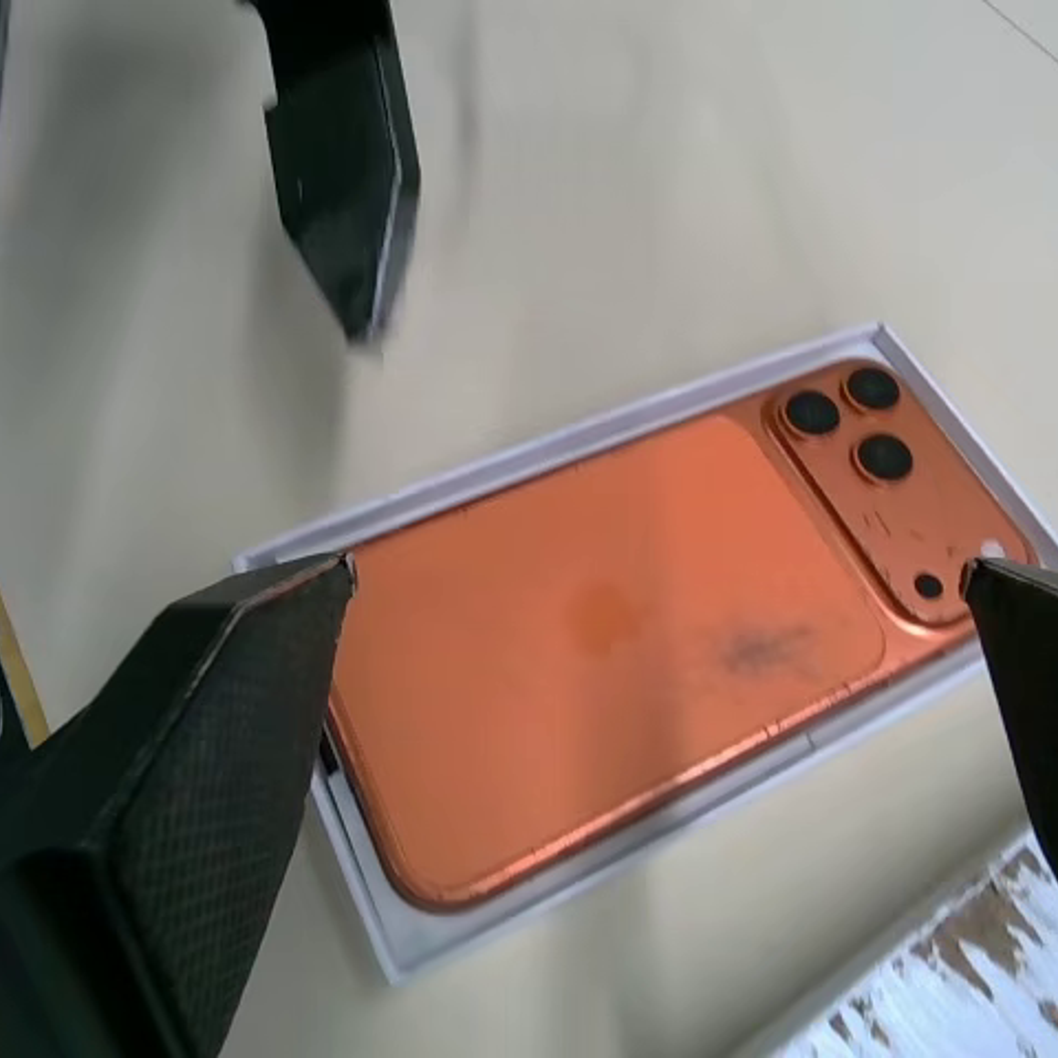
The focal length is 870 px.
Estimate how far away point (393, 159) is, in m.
0.152
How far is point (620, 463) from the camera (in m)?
0.224
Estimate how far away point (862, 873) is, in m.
0.184
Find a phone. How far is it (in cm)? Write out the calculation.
Position in the image: (574, 644)
Endpoints: (577, 463), (735, 760)
Apparent span = sqrt((735 - 577)^2 + (760 - 463)^2) = 336 px
Real span ≈ 8.3 cm
Distance = focal length * real span / apparent span = 870 * 8.3 / 336 = 21.5 cm
